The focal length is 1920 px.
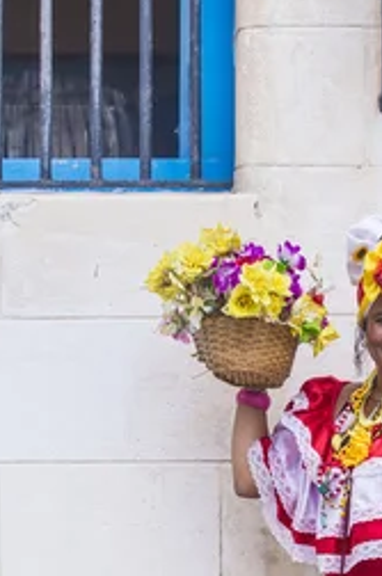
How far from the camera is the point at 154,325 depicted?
458 cm

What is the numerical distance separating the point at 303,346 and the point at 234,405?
0.71 ft

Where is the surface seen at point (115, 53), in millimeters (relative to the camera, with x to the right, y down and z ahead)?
(-193, -602, 4999)

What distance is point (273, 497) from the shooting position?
4.32 metres

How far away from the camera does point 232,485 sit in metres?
4.56

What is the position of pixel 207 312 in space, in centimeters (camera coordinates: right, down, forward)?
(3, 5, 414)

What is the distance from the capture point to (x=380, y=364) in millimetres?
4172

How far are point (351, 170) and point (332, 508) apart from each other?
0.88 m

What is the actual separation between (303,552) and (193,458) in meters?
0.41

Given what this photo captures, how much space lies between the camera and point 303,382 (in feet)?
14.8

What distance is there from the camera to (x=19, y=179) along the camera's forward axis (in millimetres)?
4833

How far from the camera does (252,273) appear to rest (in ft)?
13.4

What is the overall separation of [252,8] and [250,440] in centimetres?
105

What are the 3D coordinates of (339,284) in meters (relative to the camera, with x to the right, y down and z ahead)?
(0.35, -0.01, 4.56)

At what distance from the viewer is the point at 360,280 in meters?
4.20

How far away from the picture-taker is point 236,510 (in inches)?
180

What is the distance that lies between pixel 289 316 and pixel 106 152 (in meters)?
0.95
